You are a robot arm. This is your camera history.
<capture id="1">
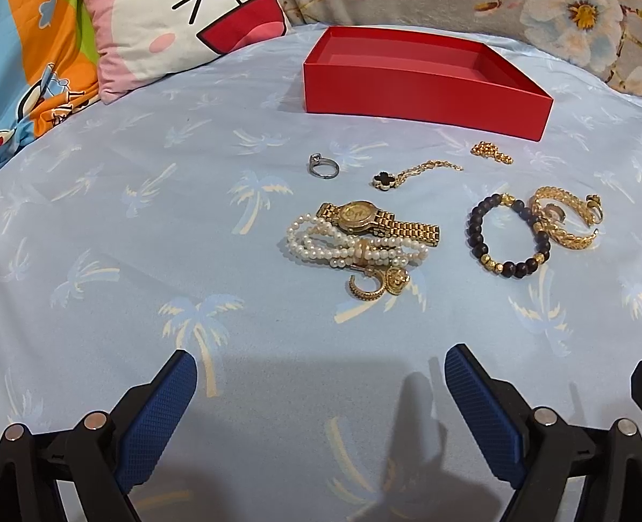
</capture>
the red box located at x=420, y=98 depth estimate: 262 millimeters
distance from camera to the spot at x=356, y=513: 91 millimeters
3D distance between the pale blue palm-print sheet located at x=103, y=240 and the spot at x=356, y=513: 205 millimeters
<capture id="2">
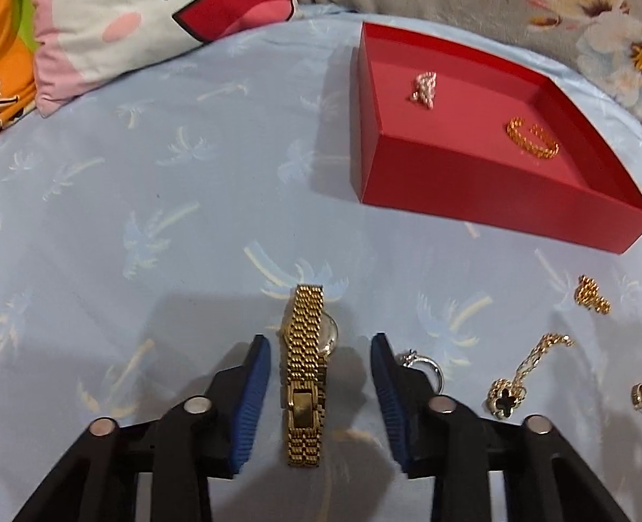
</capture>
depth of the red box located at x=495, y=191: 167 millimeters
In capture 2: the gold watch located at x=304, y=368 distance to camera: 121 millimeters
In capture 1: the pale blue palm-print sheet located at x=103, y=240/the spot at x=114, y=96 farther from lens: the spot at x=114, y=96
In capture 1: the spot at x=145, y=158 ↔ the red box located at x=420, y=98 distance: 247 millimeters
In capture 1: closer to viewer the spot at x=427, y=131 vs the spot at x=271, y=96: the spot at x=427, y=131
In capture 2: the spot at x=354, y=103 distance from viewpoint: 258 millimeters
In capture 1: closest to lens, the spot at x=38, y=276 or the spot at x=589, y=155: the spot at x=38, y=276
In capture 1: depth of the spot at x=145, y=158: 247 millimeters
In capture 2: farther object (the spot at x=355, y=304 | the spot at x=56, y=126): the spot at x=56, y=126
